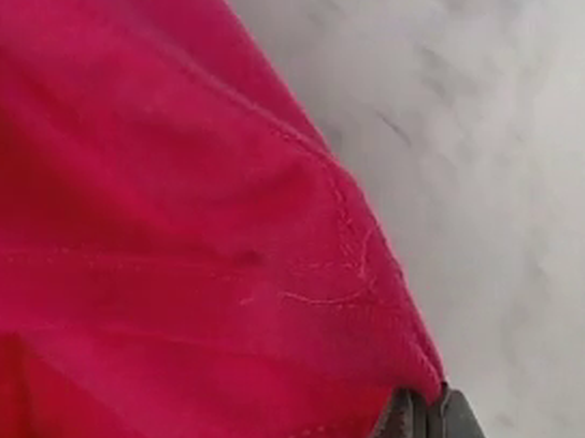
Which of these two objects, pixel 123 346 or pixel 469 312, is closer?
pixel 123 346

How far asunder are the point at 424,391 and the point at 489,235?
0.683ft

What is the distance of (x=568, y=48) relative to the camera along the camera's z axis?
0.347 m

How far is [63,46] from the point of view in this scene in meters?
0.216

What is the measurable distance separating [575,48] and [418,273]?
11.8cm

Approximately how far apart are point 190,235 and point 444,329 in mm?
150

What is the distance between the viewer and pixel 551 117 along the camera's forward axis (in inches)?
13.58

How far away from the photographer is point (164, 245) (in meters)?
0.224

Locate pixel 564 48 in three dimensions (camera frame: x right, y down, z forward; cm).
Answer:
(11.4, -7.2, 34.7)

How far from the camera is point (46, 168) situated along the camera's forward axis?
244 mm

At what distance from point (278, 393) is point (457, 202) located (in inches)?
6.50

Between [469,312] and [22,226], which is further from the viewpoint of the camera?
[469,312]

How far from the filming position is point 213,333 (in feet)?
0.685

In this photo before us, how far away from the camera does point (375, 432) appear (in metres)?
0.118

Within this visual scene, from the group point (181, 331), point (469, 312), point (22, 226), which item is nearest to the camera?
point (181, 331)

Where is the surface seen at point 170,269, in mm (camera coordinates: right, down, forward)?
(-30, 13, 219)

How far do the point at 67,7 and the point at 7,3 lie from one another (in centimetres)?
1.7

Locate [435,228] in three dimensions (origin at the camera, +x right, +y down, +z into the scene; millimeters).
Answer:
(58, 4, 336)

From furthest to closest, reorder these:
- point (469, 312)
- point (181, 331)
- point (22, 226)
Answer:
point (469, 312) → point (22, 226) → point (181, 331)

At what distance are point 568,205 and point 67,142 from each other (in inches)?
8.02

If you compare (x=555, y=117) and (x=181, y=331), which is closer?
(x=181, y=331)

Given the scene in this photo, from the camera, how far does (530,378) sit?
339 mm

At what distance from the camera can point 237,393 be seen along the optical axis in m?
0.203
